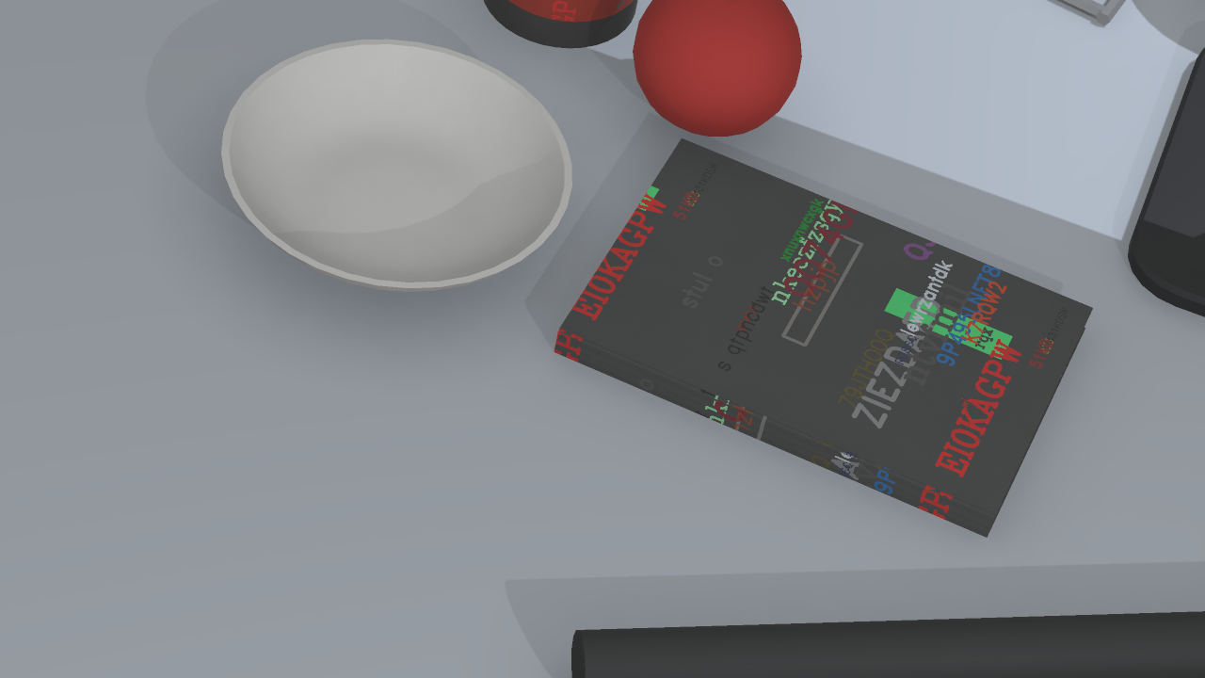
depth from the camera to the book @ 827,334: 1.2 m
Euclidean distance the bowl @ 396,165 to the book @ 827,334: 0.2 m
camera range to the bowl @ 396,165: 1.3 m
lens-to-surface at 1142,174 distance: 1.3 m
